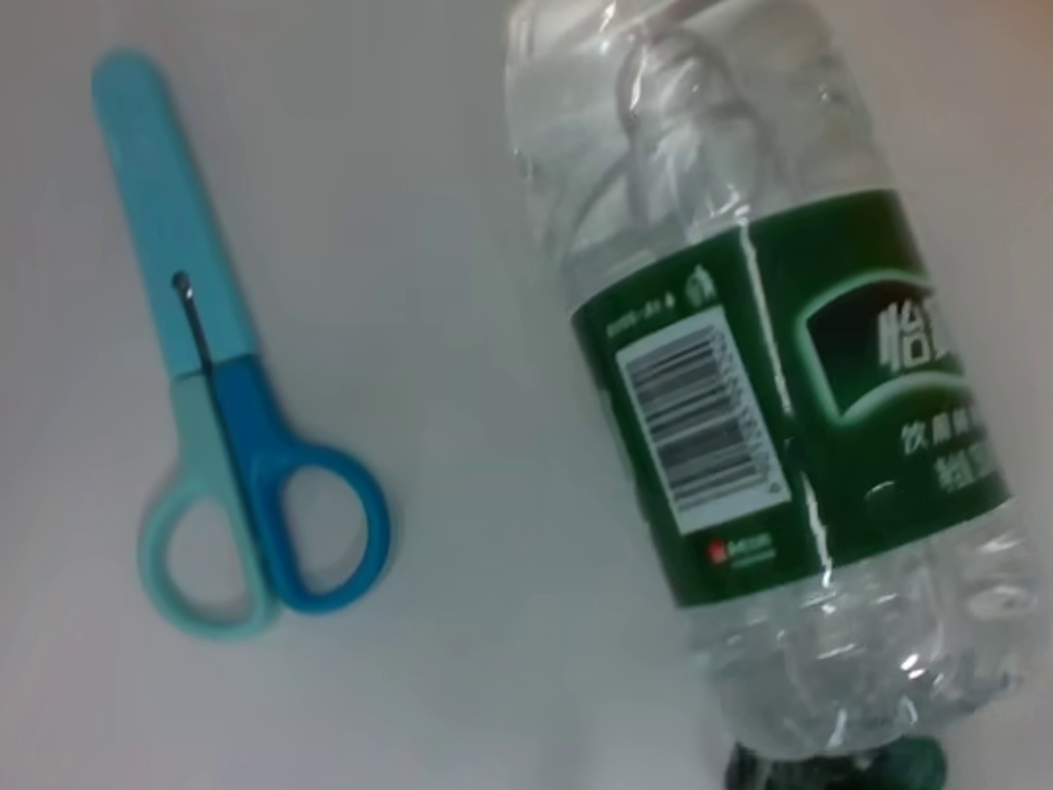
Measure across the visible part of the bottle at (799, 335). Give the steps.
True span ≈ 5.5 cm
Opposite edges: (606, 410), (930, 286)
Apparent span = √((930 − 606)² + (410 − 286)²) = 347 px
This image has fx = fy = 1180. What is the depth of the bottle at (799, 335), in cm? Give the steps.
Distance from the camera = focal length × true span ÷ apparent span = 1180 × 5.5 ÷ 347 = 18.7 cm
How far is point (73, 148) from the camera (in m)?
0.248
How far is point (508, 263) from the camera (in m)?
0.239
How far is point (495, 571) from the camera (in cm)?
23.8
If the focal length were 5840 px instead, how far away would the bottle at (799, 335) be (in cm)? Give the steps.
Distance from the camera = focal length × true span ÷ apparent span = 5840 × 5.5 ÷ 347 = 92.6 cm
